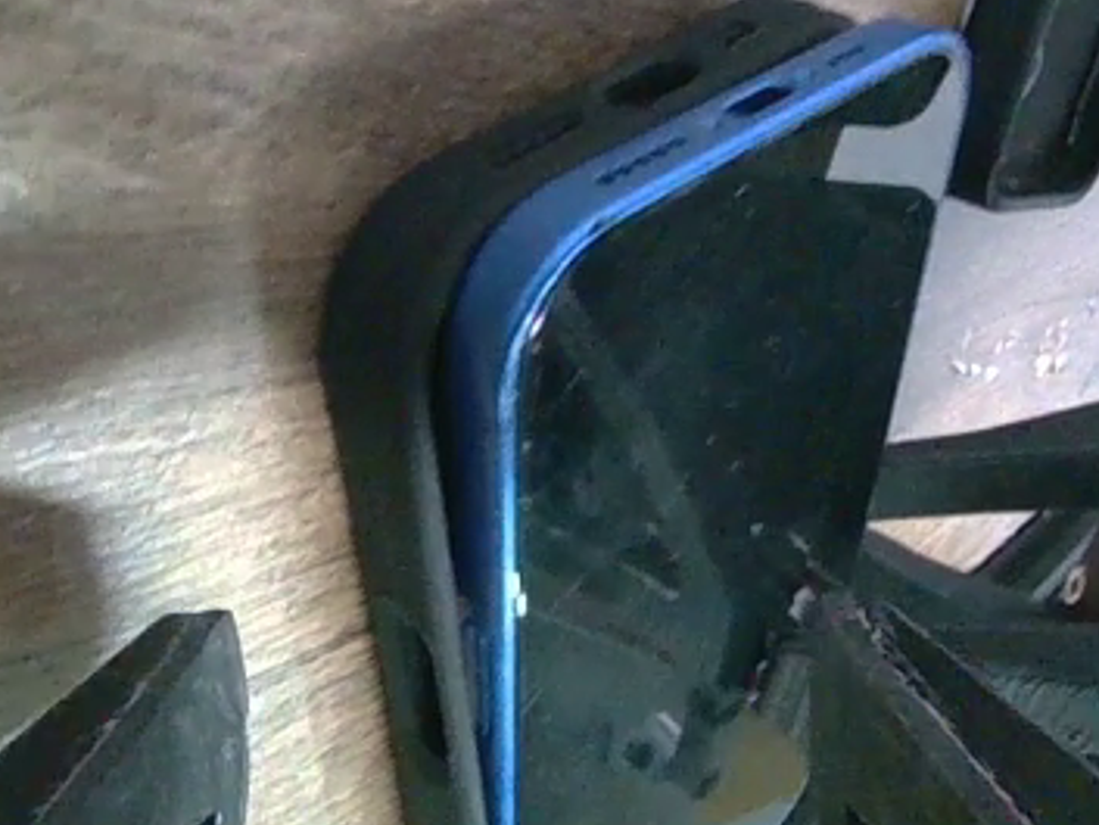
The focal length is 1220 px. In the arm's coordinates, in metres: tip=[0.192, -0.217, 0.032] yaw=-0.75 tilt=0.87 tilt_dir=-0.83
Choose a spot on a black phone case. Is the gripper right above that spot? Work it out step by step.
Black phone case: at (400, 269)
Going straight down, the gripper lands at: (360, 568)
Gap right in the picture ≈ 0.008 m
Gap up in the picture ≈ 0.027 m
Picture right, in the arm's axes = (cos(yaw), sin(yaw)) = (cos(-0.75), sin(-0.75)) = (0.732, -0.682)
Picture up, in the arm's axes = (-sin(yaw), cos(yaw)) = (0.682, 0.732)
Move = gap right · picture right + gap up · picture up = 0.008 · (0.732, -0.682) + 0.027 · (0.682, 0.732) = (0.024, 0.014) m
Goal = tip + move = (0.192, -0.217) + (0.024, 0.014) = (0.216, -0.203) m
Length of the move = √(0.024² + 0.014²) = 0.028 m
Lined up (within 0.02 m)? 0.028 ≥ 0.02, so no
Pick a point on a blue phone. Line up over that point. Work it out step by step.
Blue phone: at (677, 331)
Going straight down, the gripper lands at: (360, 568)
Gap right in the picture ≈ 0.028 m
Gap up in the picture ≈ 0.015 m
Picture right, in the arm's axes = (cos(yaw), sin(yaw)) = (cos(-0.75), sin(-0.75)) = (0.732, -0.682)
Picture up, in the arm's axes = (-sin(yaw), cos(yaw)) = (0.682, 0.732)
Move = gap right · picture right + gap up · picture up = 0.028 · (0.732, -0.682) + 0.015 · (0.682, 0.732) = (0.031, -0.008) m
Goal = tip + move = (0.192, -0.217) + (0.031, -0.008) = (0.223, -0.225) m
Length of the move = √(0.031² + (-0.008)²) = 0.032 m
Lined up already (within 0.02 m)? 0.032 ≥ 0.02, so no
